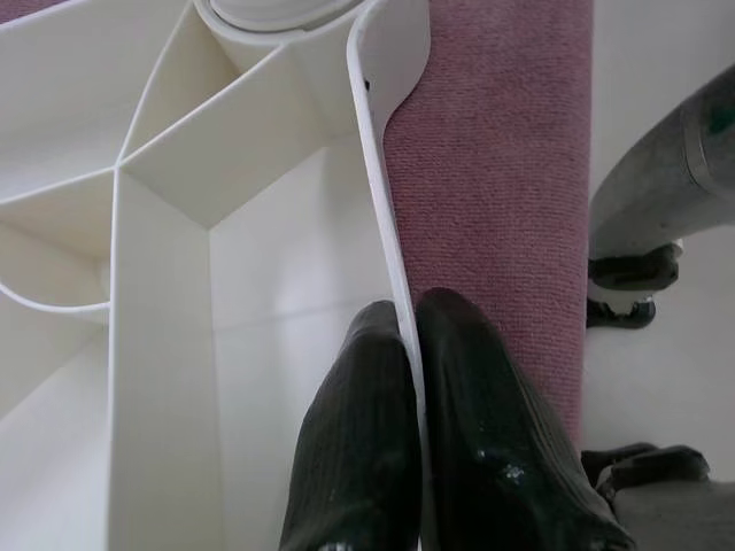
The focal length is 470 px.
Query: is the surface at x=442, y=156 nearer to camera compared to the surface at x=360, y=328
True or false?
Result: false
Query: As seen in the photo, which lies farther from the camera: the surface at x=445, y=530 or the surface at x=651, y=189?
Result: the surface at x=651, y=189
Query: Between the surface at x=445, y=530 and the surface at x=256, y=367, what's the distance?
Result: 82 mm
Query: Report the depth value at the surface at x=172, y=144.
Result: 128 mm
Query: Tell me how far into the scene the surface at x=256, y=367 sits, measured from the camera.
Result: 134 mm
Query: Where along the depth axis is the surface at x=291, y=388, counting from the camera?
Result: 129 mm
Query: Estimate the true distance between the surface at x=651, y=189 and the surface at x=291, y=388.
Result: 356 mm
